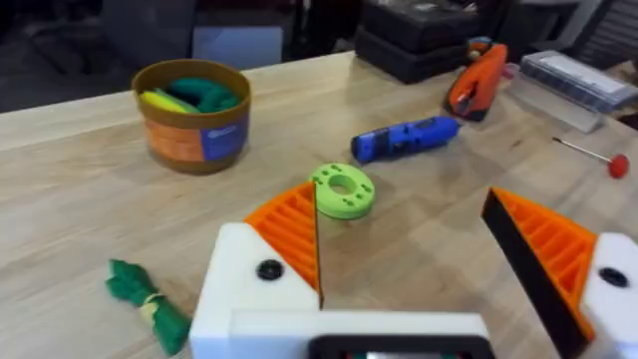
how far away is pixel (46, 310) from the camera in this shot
Looks like 31.9 cm.
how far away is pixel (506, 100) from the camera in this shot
Looks like 79.6 cm.
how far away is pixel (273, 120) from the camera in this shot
Looks like 59.2 cm.
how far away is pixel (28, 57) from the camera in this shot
Looks like 221.5 cm.
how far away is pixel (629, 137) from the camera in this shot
Looks like 75.9 cm.
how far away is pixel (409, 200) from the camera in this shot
Looks like 50.2 cm.
